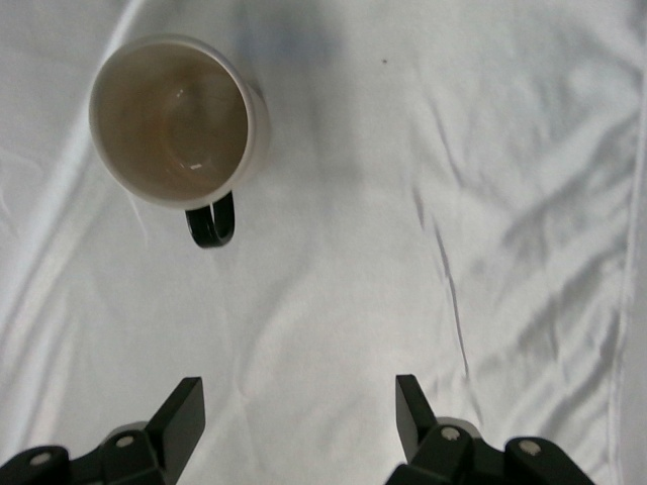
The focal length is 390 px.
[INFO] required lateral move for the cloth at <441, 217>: Right
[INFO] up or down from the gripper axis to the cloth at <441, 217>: Up
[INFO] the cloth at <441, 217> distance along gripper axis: 15.4 centimetres
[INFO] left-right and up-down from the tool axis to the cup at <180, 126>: Left: 9.8 centimetres and up: 13.3 centimetres
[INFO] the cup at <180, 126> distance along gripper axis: 14.9 centimetres
